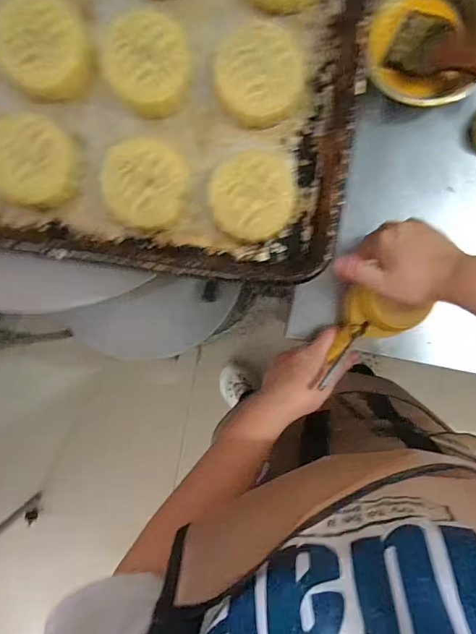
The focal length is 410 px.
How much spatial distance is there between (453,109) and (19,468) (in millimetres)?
1617

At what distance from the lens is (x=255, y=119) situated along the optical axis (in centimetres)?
34.0

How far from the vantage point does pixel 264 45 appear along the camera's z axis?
1.064 feet

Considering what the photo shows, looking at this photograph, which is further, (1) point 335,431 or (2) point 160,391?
(2) point 160,391

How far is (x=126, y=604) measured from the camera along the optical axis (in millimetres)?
298

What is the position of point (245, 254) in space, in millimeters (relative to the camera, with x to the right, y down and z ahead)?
(7, -51, 353)

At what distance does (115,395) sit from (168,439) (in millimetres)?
253

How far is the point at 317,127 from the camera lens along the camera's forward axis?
0.349 metres

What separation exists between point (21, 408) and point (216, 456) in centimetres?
131.0

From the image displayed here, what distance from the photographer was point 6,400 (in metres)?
1.433

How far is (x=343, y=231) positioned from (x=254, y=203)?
0.316 m

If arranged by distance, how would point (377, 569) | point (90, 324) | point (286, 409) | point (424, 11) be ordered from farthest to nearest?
point (90, 324) → point (424, 11) → point (286, 409) → point (377, 569)

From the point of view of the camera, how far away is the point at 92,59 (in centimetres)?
35.2

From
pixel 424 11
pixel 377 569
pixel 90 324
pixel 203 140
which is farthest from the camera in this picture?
pixel 90 324

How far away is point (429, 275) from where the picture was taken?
37.6 centimetres

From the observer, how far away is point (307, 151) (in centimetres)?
34.9

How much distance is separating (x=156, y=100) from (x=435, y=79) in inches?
14.03

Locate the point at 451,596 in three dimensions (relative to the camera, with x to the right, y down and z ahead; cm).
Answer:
(10.1, 13.2, 17.5)

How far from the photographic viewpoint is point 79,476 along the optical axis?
153.8 cm

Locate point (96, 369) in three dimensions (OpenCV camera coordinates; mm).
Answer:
(-496, 193, 1484)

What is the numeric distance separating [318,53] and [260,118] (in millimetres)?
70

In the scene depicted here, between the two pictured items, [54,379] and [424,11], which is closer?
[424,11]
